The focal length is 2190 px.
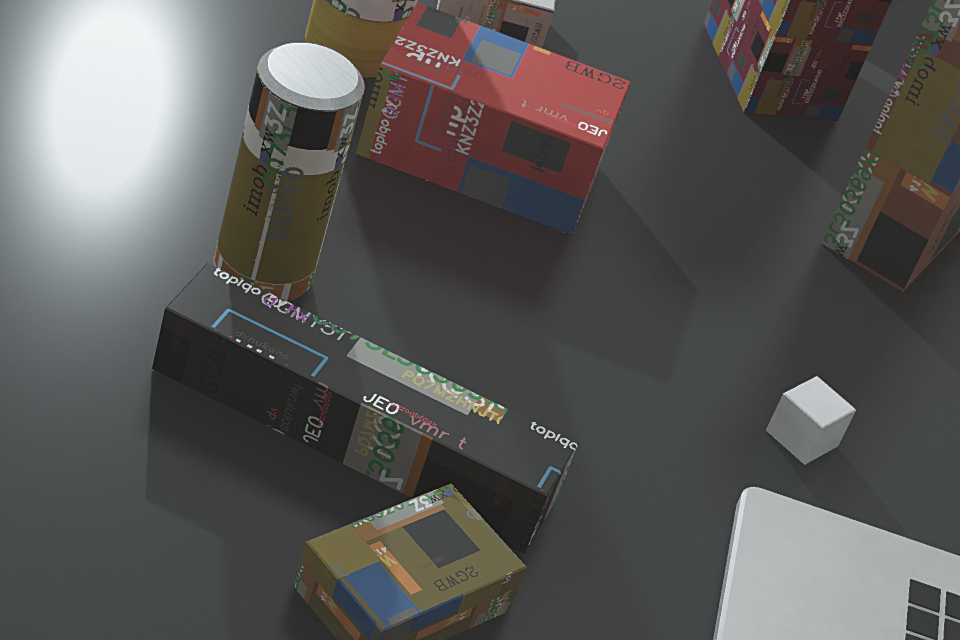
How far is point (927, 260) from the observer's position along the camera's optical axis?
130.2cm

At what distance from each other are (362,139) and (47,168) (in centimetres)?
18.1

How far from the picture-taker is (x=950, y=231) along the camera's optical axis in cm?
131.7

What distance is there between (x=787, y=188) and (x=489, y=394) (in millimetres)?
302

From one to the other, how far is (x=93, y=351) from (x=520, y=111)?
283 millimetres

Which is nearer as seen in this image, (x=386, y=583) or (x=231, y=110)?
(x=386, y=583)

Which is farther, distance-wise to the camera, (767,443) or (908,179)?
(908,179)

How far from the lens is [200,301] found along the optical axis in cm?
106.3

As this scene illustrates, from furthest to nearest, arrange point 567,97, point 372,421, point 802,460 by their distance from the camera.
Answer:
point 567,97 > point 802,460 > point 372,421

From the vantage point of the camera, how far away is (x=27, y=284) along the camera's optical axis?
3.619 feet

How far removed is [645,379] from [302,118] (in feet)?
0.803

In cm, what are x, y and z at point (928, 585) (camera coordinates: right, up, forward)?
(22.2, -13.2, 108.7)

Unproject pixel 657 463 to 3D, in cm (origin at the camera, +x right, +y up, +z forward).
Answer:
(9.1, -7.3, 112.3)

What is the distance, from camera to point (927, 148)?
1235 mm

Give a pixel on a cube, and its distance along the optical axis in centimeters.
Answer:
[810,420], 113.7 centimeters

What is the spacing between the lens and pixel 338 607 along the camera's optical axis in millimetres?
972

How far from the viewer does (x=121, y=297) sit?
1113mm

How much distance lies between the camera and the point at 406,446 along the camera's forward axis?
104.1 centimetres
